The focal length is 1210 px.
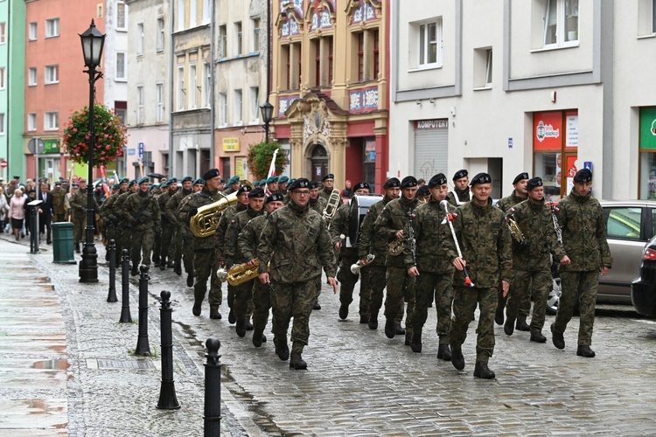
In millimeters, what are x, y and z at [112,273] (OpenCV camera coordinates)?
(-3036, 770, 17016)

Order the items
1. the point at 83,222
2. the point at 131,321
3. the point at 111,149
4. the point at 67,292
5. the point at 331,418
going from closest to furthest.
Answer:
the point at 331,418 < the point at 131,321 < the point at 67,292 < the point at 83,222 < the point at 111,149

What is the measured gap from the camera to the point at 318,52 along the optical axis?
40.5 m

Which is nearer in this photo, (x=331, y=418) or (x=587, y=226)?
(x=331, y=418)

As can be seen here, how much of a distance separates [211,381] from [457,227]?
5.16 metres

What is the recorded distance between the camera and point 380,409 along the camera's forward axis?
971 cm

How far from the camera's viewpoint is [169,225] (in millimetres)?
24828

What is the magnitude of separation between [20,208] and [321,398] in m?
29.9

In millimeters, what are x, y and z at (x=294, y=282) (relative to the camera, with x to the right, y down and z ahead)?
(-335, 640, 12031)

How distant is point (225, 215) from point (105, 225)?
12.9 m

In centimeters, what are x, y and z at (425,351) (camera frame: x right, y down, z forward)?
(105, 143, 1296)

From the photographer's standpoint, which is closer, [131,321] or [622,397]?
[622,397]

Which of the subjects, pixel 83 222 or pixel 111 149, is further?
pixel 111 149

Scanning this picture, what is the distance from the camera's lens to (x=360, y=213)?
1650 cm

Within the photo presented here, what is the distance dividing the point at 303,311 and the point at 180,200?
11832 millimetres

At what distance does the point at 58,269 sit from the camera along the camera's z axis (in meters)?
23.9

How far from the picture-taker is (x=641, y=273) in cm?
1410

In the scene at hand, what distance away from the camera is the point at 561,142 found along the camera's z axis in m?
28.1

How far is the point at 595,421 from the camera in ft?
29.9

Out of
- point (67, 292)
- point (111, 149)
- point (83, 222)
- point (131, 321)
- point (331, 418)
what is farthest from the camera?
point (111, 149)

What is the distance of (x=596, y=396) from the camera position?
10.2 m

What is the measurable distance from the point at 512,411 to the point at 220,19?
40.1m

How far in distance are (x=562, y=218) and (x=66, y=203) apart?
24943 mm
